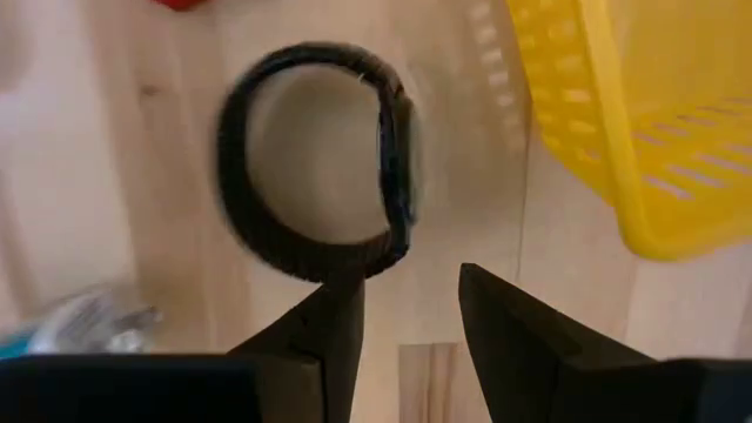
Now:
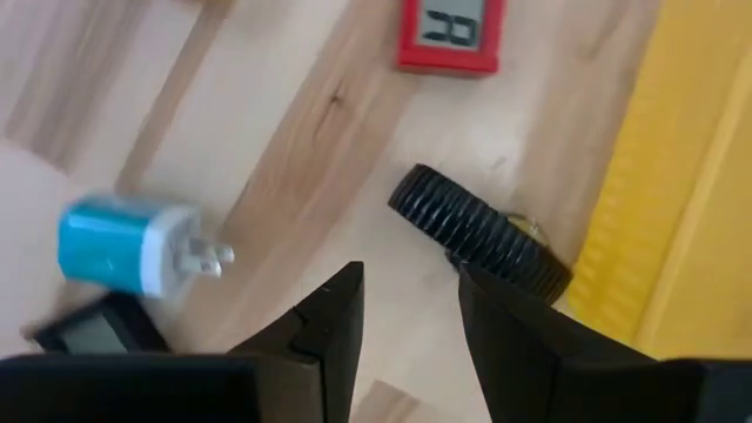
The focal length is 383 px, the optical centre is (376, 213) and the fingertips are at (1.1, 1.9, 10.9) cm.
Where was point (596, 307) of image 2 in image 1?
[570, 150]
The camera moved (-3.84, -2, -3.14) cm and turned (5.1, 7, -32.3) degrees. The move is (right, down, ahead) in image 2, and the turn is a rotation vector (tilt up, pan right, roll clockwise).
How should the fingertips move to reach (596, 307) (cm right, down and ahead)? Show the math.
In image 1: (570, 150)
Lens distortion: small
With the camera's turn undone = (570, 150) rotated by (-5.1, -7, 32.3) degrees = (511, 280)
Shift in x = 511 - 596 = -85 px
Pixels from centre = 511 - 376 = 135 px
Depth = (focal length * move right - pixels from centre * move ahead) / shift = (383 * (-3.84) - 135 * (-3.14)) / (-85) = (-1470.72 - (-423.9)) / (-85) = -1046.82 / (-85) = 12.3 cm
Right of the camera = (x - centre x) * depth / focal length = (596 - 376) * 12.3 / 383 = 7.1 cm
Down from the camera = (y - centre y) * depth / focal length = (307 - 213) * 12.3 / 383 = 3.0 cm
From the fingertips = (right, down, depth) - fingertips = (7.1, 3.0, 12.3) - (1.1, 1.9, 10.9) = (6.0, 1.1, 1.4) cm
Between the fingers? no
